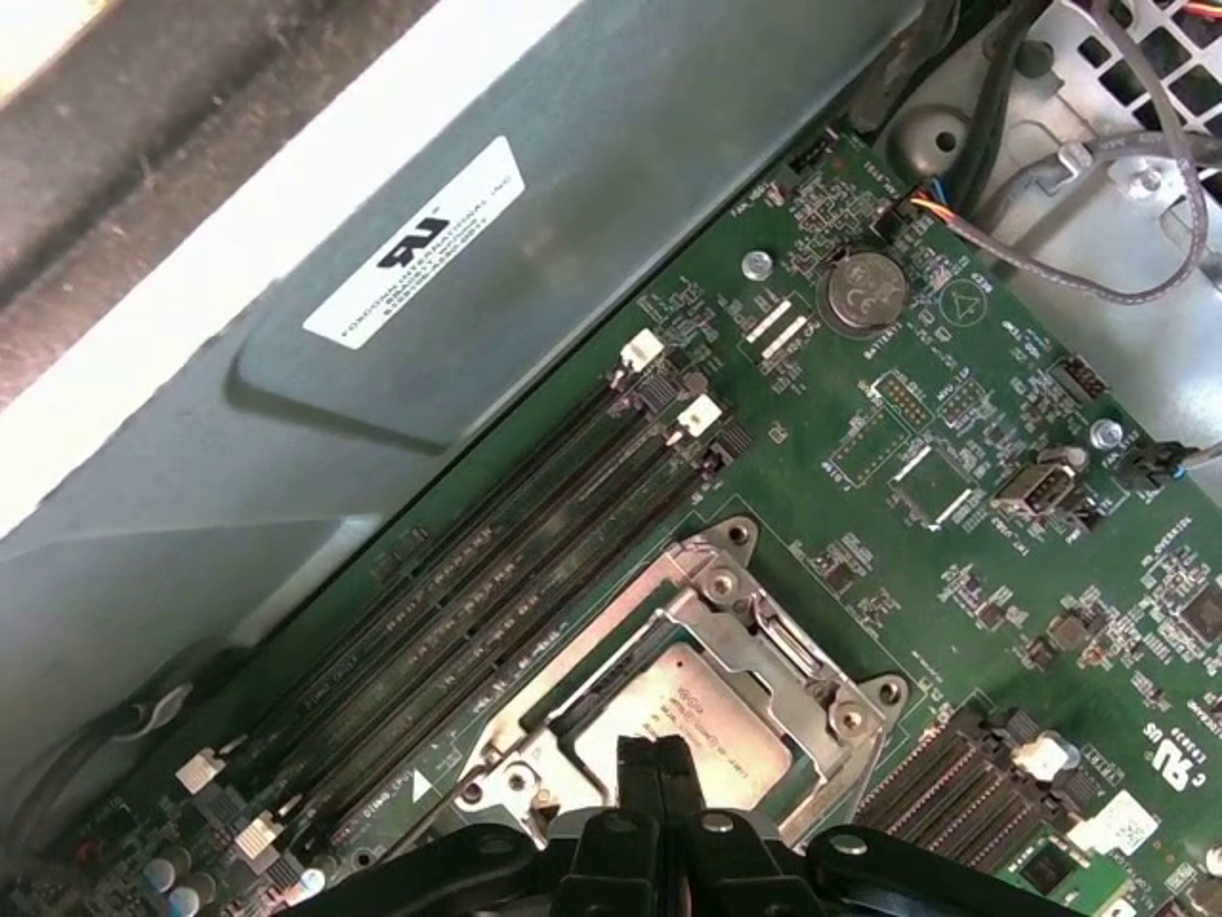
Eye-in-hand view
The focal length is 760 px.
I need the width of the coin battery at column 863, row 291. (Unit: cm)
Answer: 2.1 cm
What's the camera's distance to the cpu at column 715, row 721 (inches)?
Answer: 7.2 in
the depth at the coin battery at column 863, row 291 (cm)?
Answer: 18.9 cm
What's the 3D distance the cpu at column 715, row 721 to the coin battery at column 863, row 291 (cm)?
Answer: 11.3 cm
